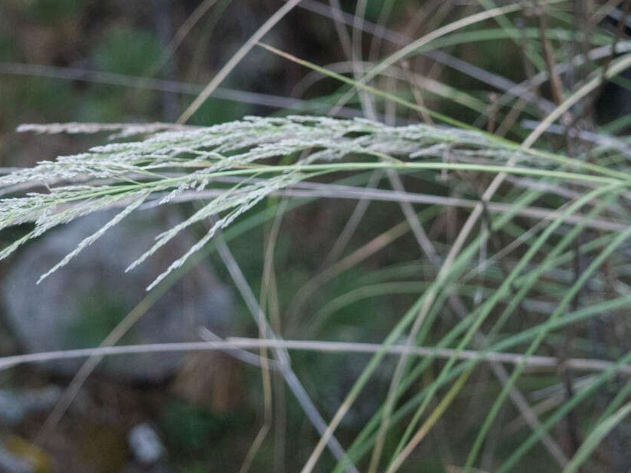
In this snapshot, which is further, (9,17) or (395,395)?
(9,17)

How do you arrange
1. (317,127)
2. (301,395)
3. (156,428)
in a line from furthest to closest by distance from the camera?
(156,428), (301,395), (317,127)

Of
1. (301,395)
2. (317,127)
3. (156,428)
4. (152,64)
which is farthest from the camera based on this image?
(156,428)

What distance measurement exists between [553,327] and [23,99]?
50.5 inches

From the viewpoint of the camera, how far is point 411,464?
2694 millimetres

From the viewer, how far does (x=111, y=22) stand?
6.94ft

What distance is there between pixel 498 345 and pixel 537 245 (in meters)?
0.11

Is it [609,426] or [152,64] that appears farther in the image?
[152,64]

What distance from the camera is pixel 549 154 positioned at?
0.79 m

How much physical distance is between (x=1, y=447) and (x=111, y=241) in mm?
561

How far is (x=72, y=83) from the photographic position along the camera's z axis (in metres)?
2.03

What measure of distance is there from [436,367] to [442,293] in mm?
789

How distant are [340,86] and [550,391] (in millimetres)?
739

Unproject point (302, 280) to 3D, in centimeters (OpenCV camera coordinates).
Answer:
(-3, 8, 207)

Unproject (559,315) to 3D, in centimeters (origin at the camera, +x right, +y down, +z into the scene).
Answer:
(18, 6, 87)

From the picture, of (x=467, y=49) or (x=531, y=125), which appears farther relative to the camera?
(x=467, y=49)

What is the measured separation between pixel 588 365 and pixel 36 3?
123 cm

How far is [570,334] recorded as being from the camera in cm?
126

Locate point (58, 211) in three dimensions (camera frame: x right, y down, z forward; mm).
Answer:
(-125, -12, 532)

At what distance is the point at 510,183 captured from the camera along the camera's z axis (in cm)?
111

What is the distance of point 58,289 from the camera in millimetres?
2696

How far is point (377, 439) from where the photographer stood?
2.91 ft

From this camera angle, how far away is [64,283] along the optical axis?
2.69 meters
